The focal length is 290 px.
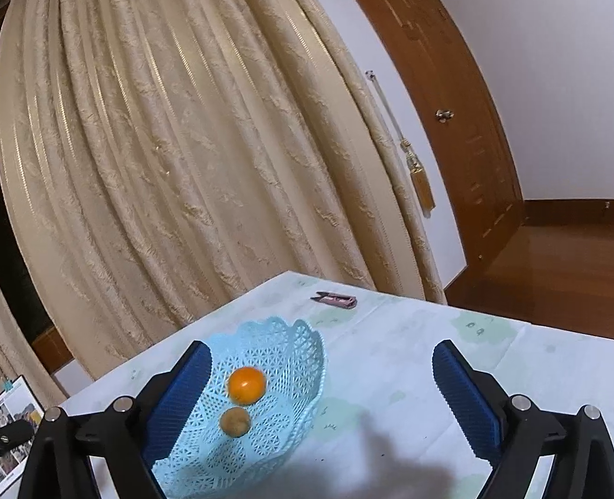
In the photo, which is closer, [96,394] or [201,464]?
[201,464]

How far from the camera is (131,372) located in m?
0.430

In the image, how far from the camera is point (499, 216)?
1546 millimetres

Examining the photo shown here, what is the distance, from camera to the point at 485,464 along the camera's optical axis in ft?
0.332

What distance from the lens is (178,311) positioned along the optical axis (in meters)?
0.648

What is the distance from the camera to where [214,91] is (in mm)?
713

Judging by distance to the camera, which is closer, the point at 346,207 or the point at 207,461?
the point at 207,461

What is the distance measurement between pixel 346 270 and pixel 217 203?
446 millimetres

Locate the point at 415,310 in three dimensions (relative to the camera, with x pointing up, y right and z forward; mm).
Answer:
(-64, 115, 283)

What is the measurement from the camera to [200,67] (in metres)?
0.694

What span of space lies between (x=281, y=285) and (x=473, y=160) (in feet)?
4.766

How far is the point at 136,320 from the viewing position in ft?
2.001

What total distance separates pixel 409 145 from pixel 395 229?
0.460 metres

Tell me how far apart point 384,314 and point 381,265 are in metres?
0.640

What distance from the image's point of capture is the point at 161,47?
0.655 metres

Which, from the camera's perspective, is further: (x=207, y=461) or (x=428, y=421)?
(x=207, y=461)

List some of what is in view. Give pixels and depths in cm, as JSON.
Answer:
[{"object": "small brownish-green fruit", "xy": [235, 421], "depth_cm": 20.8}]

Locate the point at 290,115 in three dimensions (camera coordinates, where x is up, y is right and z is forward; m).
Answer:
(0.396, -0.053, 0.779)
